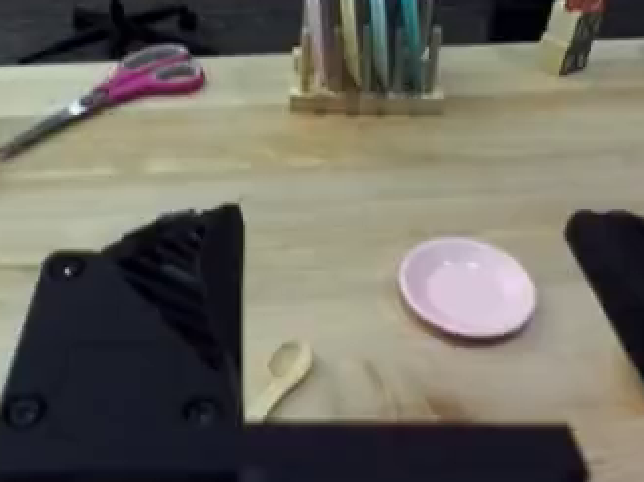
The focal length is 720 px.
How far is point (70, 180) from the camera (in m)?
0.536
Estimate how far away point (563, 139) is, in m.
0.562
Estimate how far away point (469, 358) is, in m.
0.401
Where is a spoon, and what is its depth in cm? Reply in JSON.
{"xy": [293, 356], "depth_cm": 40.5}
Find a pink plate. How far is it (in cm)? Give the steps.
Location: (469, 289)
Endpoints: (400, 280), (534, 295)
Span in the image = √((534 - 400)² + (295 - 280)²) = 135 px
Actual span ≈ 7.7 cm
Depth = focal length × actual span / span in the image = 720 × 7.7 / 135 = 41.1 cm
